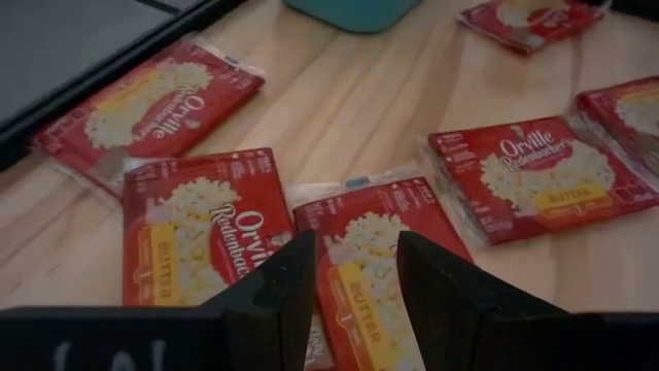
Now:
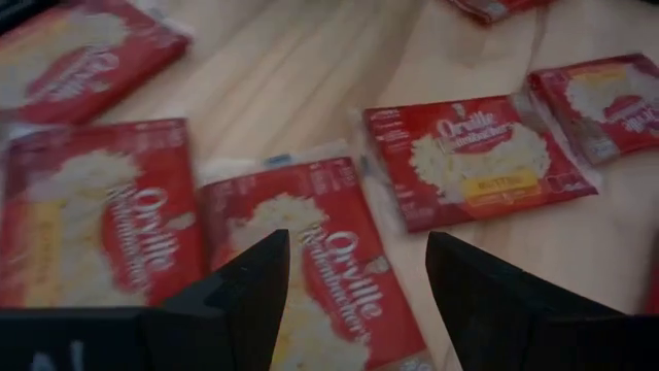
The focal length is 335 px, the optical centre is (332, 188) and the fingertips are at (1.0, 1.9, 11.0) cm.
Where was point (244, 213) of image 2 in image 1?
[337, 231]
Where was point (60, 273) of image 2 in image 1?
[182, 288]
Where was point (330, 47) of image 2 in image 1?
[386, 82]
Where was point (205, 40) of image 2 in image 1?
[276, 80]
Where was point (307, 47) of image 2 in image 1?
[366, 84]
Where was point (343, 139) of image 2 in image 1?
[414, 162]
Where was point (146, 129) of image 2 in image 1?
[239, 158]
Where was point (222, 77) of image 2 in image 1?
[295, 112]
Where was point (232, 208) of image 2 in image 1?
[325, 226]
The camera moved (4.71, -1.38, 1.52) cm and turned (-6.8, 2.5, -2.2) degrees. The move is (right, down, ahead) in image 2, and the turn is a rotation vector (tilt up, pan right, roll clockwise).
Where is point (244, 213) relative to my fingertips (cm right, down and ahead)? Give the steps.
Same point in image 1: (337, 231)
Lens distortion: small
Corrected for the turn = (337, 231) rotated by (6.8, -2.5, 2.2) degrees = (322, 191)
Shift in x = 322 - 244 = 78 px
Pixels from centre = 322 - 332 = -10 px
Depth = (focal length * move right - pixels from centre * move ahead) / shift = (335 * 4.71 - (-10) * 1.52) / 78 = (1577.85 - (-15.2)) / 78 = 1593.05 / 78 = 20.4 cm
Right of the camera = (x - centre x) * depth / focal length = (244 - 332) * 20.4 / 335 = -5.4 cm
Down from the camera = (y - centre y) * depth / focal length = (213 - 188) * 20.4 / 335 = 1.5 cm
Offset = (right, down, depth) - fingertips = (-5.4, 1.5, 20.4) - (1.0, 1.9, 11.0) = (-6.4, -0.4, 9.4) cm
If I closed now, would that point be between the fingertips? no
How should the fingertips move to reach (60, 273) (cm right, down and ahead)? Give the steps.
Same point in image 1: (182, 288)
Lens distortion: small
Corrected for the turn = (182, 288) rotated by (6.8, -2.5, 2.2) degrees = (165, 242)
Shift in x = 165 - 60 = 105 px
Pixels from centre = 165 - 332 = -167 px
Depth = (focal length * move right - pixels from centre * move ahead) / shift = (335 * 4.71 - (-167) * 1.52) / 105 = (1577.85 - (-253.84)) / 105 = 1831.69 / 105 = 17.4 cm
Right of the camera ≈ -14.3 cm
Down from the camera ≈ 4.5 cm
Offset = (right, down, depth) - fingertips = (-14.3, 4.5, 17.4) - (1.0, 1.9, 11.0) = (-15.3, 2.6, 6.4) cm
If I closed now, would that point be between the fingertips? no
